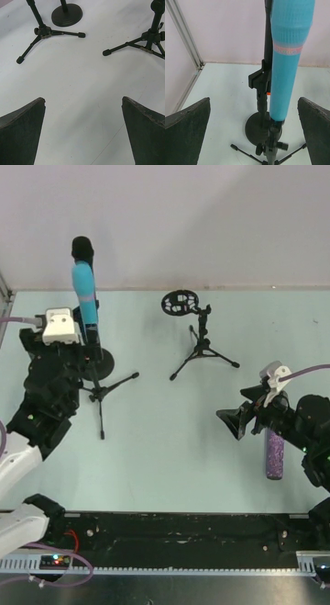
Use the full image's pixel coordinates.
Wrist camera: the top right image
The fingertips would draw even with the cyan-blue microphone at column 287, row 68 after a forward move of 5.6 cm.
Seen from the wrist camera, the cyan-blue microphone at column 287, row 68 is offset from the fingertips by 4.4 cm right.
